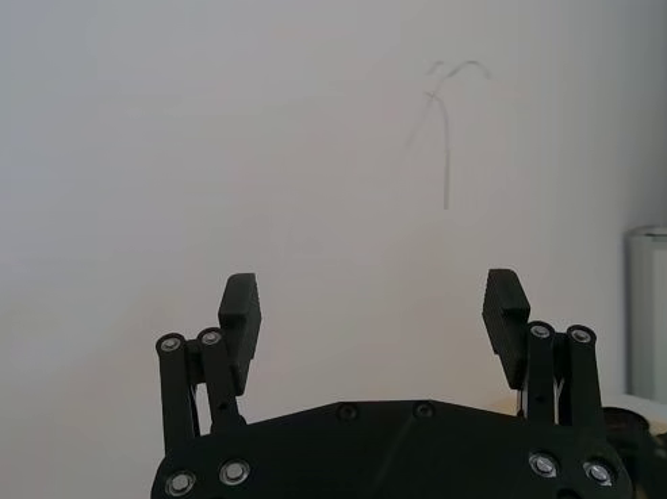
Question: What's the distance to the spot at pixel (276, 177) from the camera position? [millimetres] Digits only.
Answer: 374

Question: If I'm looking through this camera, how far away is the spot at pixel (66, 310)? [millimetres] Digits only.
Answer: 301

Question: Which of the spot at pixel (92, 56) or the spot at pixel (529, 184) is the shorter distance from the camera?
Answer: spot at pixel (92, 56)

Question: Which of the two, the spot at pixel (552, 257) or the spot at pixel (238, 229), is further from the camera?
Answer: spot at pixel (552, 257)

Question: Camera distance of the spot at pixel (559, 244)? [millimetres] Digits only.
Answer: 667

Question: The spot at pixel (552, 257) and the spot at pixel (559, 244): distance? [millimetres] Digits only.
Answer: 23

